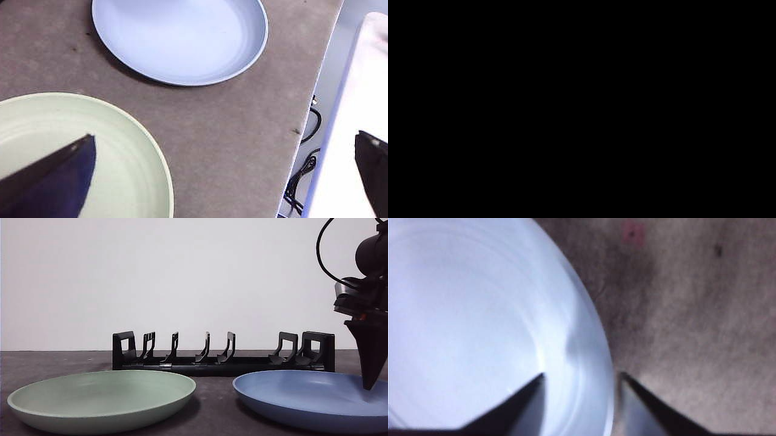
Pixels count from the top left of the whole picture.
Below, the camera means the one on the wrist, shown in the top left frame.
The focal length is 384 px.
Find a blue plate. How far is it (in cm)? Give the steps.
Pixel: (173, 24)
Opposite edges: (92, 20), (267, 20)
Size in pixels = 267 - 92 = 175 px
Real size ≈ 20.1 cm
Depth = focal length * real size / size in pixels = 384 * 20.1 / 175 = 44.1 cm
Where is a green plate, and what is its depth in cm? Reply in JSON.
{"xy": [33, 143], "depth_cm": 33.7}
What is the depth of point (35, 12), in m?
0.421
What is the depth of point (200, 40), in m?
0.450
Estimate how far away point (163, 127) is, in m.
0.378
